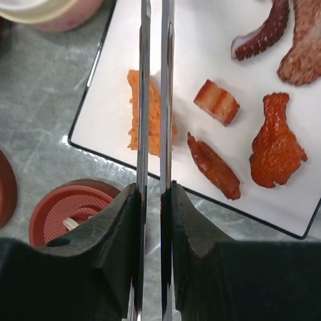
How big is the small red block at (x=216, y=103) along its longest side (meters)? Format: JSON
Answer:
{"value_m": 0.033}
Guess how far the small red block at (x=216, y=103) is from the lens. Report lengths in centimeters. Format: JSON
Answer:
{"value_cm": 21.7}
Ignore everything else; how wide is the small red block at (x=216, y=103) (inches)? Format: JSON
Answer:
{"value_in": 0.9}
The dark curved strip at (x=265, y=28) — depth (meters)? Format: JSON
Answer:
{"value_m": 0.205}
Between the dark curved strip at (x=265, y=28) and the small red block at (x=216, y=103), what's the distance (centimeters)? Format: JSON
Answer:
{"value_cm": 6.4}
